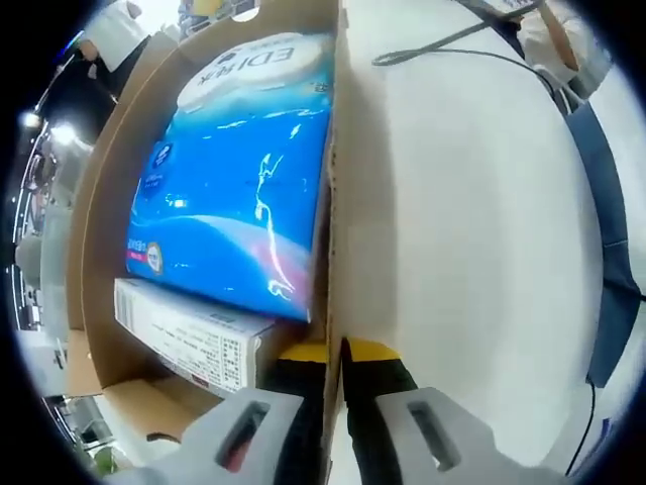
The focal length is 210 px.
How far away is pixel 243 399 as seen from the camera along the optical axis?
0.051 meters

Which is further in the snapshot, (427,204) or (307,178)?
(427,204)

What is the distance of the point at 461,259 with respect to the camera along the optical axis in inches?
4.69

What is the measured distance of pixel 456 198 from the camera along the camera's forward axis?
0.124 m

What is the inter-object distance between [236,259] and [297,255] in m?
0.025

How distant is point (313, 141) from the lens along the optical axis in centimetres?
8.2

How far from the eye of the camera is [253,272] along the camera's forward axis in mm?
76

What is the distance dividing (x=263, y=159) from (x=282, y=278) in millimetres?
50

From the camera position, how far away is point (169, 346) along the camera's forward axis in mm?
71

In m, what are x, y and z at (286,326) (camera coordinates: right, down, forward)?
(-0.021, 0.035, 0.087)

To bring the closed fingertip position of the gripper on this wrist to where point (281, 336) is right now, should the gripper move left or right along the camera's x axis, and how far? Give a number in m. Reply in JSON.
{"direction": "left", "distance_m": 0.020}

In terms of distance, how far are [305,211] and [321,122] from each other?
42 millimetres

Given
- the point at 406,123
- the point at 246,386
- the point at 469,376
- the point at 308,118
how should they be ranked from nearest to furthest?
1. the point at 246,386
2. the point at 308,118
3. the point at 469,376
4. the point at 406,123

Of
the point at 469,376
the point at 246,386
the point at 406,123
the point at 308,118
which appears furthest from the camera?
the point at 406,123

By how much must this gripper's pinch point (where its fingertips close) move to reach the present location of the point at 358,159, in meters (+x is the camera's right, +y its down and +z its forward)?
(0.020, -0.110, 0.013)

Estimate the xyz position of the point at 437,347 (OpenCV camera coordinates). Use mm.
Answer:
(66, 64, 114)

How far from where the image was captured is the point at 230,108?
0.093 metres

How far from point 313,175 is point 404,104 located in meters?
0.124

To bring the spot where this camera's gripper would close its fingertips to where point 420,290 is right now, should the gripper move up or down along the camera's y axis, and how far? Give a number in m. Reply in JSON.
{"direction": "up", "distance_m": 0.023}

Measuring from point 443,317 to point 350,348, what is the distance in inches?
2.56

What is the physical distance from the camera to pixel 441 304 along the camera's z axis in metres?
0.117

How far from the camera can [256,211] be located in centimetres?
7.8

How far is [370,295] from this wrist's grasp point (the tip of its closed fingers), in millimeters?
32

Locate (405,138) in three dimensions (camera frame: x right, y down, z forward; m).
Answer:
(0.052, -0.077, 0.135)

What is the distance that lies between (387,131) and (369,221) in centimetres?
7.1

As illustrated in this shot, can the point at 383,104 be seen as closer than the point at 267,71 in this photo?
No

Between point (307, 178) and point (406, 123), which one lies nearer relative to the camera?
point (307, 178)
